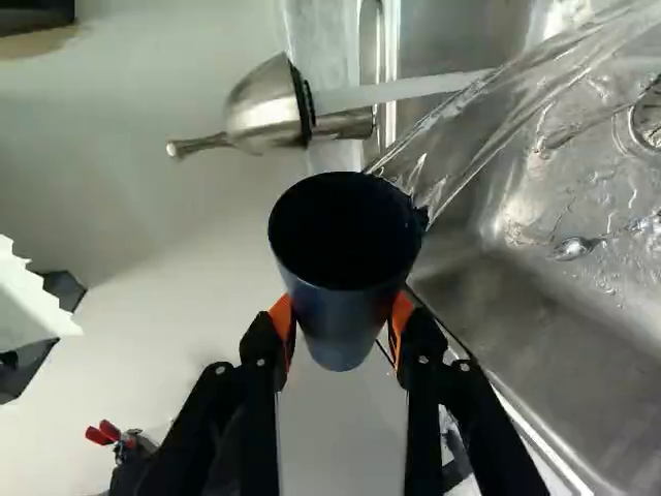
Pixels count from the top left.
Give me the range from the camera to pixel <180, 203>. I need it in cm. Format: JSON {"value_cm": 42.0}
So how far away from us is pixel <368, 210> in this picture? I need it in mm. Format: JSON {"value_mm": 129}
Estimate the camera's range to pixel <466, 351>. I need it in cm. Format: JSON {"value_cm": 33.2}
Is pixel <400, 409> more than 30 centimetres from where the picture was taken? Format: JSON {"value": true}
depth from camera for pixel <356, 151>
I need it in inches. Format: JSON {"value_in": 18.0}
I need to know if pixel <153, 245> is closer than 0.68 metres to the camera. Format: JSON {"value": true}
